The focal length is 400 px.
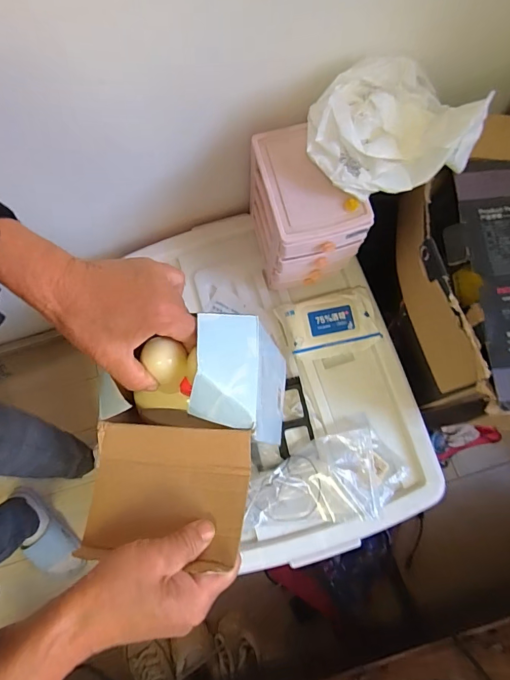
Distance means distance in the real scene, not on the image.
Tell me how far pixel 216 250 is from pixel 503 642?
2.500ft

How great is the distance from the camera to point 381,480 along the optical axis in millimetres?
649

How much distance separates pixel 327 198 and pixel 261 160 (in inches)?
4.33

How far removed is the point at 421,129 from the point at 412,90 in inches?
2.81

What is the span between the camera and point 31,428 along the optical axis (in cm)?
75.3

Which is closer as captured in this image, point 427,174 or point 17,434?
point 427,174

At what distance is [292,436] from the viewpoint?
2.202 ft

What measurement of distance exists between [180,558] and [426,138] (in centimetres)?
56.1

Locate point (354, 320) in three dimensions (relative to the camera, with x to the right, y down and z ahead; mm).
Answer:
(176, -34, 713)

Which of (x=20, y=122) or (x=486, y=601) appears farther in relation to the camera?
(x=486, y=601)

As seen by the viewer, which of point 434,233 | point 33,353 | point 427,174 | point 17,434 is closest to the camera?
point 427,174

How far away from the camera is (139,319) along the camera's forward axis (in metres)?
0.300

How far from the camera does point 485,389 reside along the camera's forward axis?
0.507m

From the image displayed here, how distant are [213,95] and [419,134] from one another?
286mm

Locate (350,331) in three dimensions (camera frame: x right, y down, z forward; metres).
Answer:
(0.169, -0.014, 0.709)

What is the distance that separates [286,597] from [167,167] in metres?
0.990

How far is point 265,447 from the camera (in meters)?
0.664

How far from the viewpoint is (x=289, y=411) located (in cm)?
68.3

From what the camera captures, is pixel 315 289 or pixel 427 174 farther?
pixel 315 289

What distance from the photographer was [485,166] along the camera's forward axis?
57.9cm

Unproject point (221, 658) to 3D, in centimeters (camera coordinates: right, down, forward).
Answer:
(-7.2, 67.3, 83.7)

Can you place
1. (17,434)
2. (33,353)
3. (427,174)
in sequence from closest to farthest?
(427,174), (17,434), (33,353)

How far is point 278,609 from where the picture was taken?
957 mm
